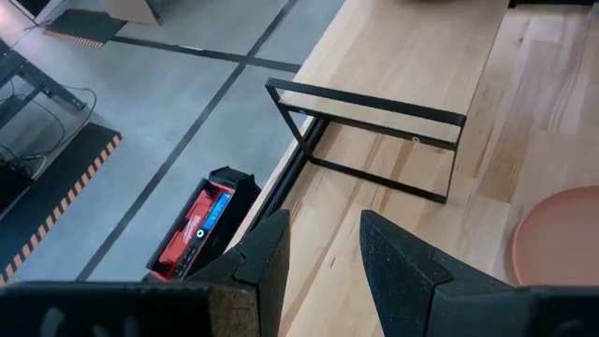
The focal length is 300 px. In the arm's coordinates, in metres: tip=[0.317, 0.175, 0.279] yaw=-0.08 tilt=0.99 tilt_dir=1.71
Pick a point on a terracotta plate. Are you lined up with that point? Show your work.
Terracotta plate: pixel (556, 237)
Where the gripper would land if lowered vertically: (394, 328)
Error right in the image ≈ 0.189 m
Error up in the image ≈ 0.081 m
Image right, in the arm's axes = (cos(yaw), sin(yaw)) = (cos(-0.08), sin(-0.08)) = (0.997, -0.080)
Image up, in the arm's axes = (-sin(yaw), cos(yaw)) = (0.080, 0.997)
Move = error right * image right + error up * image up = 0.189 * (0.997, -0.080) + 0.081 * (0.080, 0.997) = (0.195, 0.066) m
New position = tip + move = (0.317, 0.175) + (0.195, 0.066) = (0.512, 0.241) m
Length of the move = sqrt(0.195^2 + 0.066^2) = 0.206 m
Lined up (within 0.02 m)? 0.206 >= 0.02, so no
